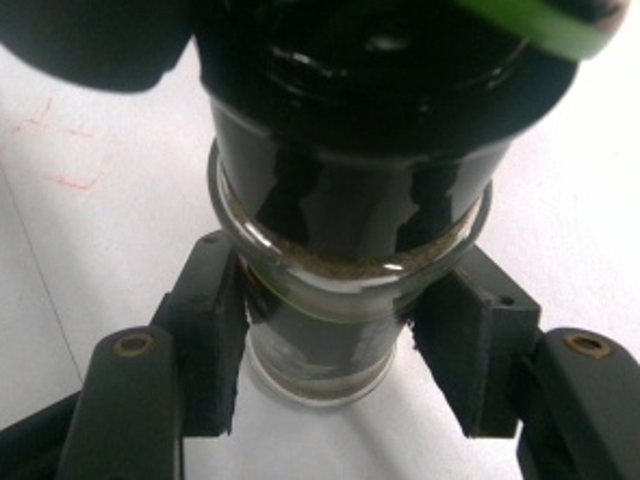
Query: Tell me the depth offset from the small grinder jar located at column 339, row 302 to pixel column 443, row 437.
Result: 6.5 centimeters behind.
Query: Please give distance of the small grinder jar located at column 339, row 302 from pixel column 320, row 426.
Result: 7.6 centimeters
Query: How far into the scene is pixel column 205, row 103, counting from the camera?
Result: Estimated at 18.5 centimeters.
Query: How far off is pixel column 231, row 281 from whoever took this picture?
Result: 8.0 centimeters, roughly.
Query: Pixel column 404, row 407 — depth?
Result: 12.9 centimeters or so.
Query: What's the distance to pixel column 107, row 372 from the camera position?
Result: Close to 5.8 centimeters.
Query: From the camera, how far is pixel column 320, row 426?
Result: The camera is 12.5 centimeters from pixel column 320, row 426.
